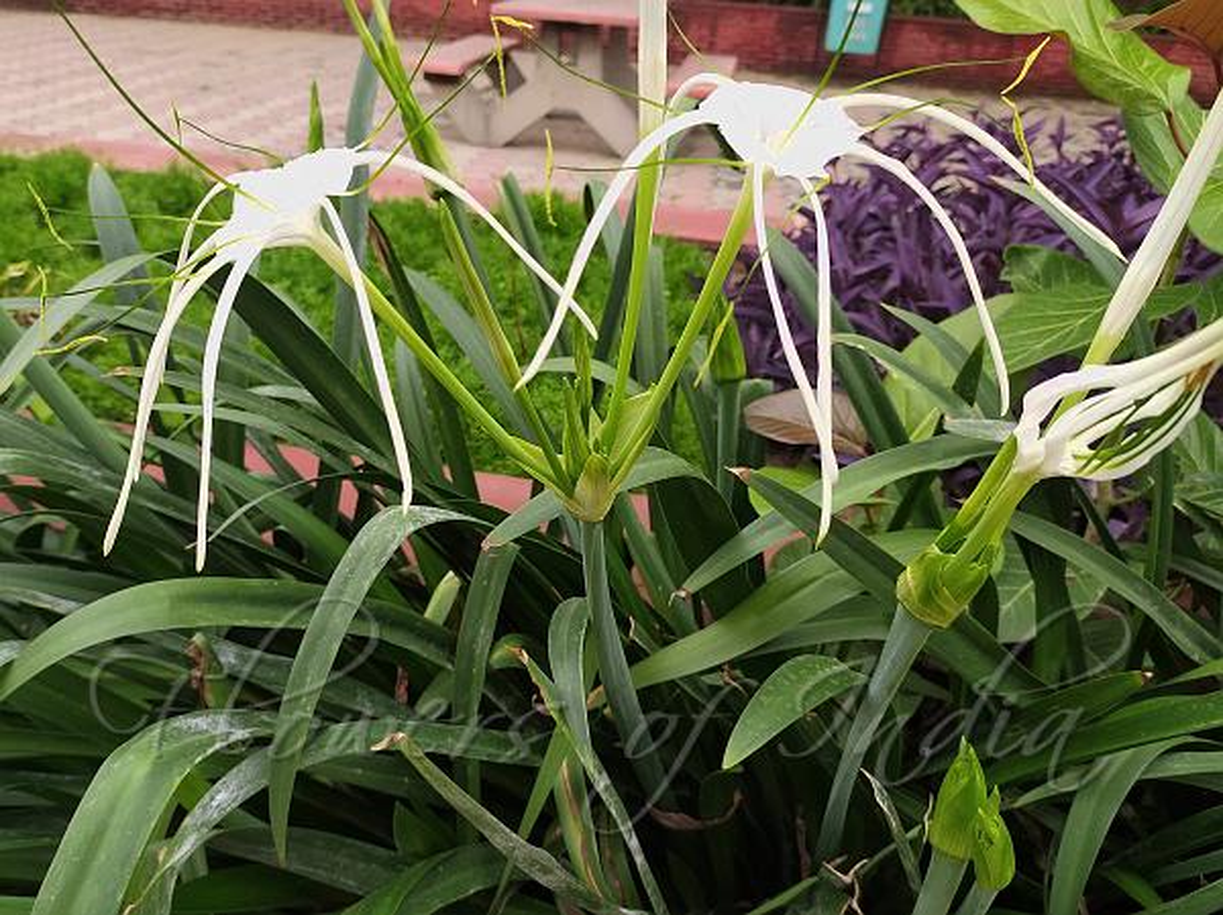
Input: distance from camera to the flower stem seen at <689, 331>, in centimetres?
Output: The flower stem seen at <689, 331> sits about 51.4 cm away.
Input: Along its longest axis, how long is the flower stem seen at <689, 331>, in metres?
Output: Roughly 0.086 m at its longest.
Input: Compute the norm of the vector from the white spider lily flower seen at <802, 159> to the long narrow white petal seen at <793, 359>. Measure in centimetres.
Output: 6.0 cm or so.
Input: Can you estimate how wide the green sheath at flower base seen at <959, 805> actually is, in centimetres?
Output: About 1.4 cm, judging by the image.
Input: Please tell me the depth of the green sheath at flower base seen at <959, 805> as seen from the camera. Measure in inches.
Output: Roughly 20.2 in.
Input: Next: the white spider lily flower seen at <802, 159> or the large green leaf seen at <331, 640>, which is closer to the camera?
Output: the white spider lily flower
